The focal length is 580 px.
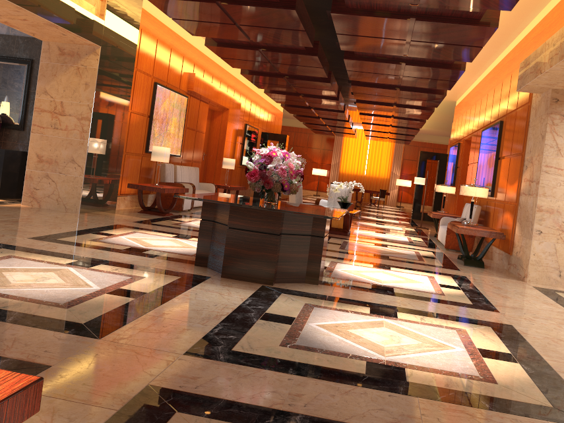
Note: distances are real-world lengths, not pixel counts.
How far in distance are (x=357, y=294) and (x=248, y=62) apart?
24.9 feet

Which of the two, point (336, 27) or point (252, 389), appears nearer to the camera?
point (252, 389)

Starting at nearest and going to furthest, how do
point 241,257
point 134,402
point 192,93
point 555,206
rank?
point 134,402, point 241,257, point 555,206, point 192,93

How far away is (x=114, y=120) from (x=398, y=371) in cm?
803

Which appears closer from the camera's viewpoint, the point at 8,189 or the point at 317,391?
the point at 317,391

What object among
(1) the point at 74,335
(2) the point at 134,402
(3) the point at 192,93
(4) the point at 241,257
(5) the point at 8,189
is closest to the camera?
(2) the point at 134,402

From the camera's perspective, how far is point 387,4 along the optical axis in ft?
23.7

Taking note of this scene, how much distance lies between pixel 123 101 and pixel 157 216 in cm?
218

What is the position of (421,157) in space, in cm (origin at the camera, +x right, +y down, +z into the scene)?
(504, -197, 2100)

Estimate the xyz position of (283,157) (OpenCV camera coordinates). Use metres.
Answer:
(0.01, -0.58, 6.23)

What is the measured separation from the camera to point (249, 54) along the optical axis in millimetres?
11176

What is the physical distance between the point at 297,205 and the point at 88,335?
3344 millimetres

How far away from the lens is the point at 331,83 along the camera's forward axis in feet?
44.8

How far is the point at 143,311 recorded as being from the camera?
4164 millimetres

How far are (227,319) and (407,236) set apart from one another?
9752mm

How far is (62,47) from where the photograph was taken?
949 cm

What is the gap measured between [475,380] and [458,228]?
18.6 ft

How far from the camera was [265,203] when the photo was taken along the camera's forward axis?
6196 mm

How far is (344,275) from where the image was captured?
6.84m

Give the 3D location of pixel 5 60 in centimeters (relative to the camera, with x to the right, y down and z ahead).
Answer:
(-514, -282, 1078)

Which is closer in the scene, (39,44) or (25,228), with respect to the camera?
(25,228)

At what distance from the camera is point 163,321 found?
3.99 meters

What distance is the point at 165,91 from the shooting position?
40.4 ft
